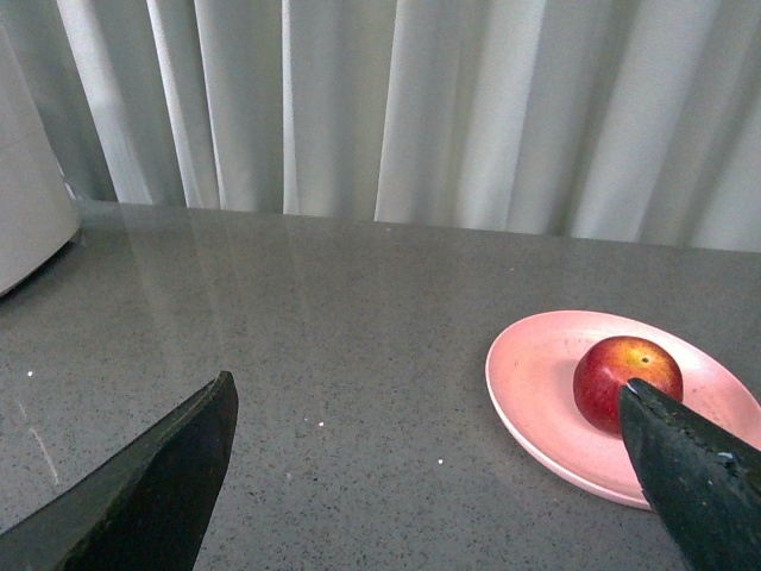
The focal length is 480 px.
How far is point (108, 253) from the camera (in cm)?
67.4
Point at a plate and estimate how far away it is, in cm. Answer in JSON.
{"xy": [535, 381], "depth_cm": 44.5}
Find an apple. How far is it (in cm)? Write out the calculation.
Position in the image: (618, 372)
Opposite edges: (577, 406), (669, 354)
Apparent size = √((669 − 577)² + (406 − 354)²) = 106 px
Real size ≈ 8.1 cm
Depth = focal length × real size ÷ apparent size = 480 × 8.1 ÷ 106 = 36.7 cm
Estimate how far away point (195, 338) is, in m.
0.51
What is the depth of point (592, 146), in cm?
66.2
